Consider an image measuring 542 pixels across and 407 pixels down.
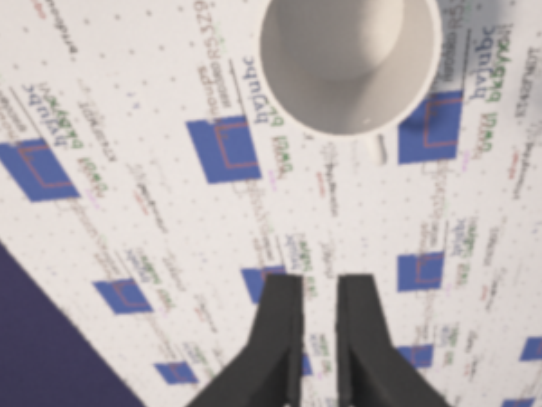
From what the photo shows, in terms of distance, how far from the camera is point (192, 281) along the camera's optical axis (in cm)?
40.0

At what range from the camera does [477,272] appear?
35.2 centimetres

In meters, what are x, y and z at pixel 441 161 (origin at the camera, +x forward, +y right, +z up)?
(0.287, 0.136, 0.033)

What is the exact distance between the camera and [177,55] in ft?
0.88

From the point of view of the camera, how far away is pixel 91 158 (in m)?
0.32

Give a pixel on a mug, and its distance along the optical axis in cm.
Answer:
(347, 40), 24.2 cm

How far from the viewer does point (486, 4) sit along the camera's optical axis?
222 mm

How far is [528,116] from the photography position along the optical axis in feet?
0.84

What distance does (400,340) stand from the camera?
430 millimetres

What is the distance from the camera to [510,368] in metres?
0.45

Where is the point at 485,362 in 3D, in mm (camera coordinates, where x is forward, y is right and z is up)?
(442, 276, -205)
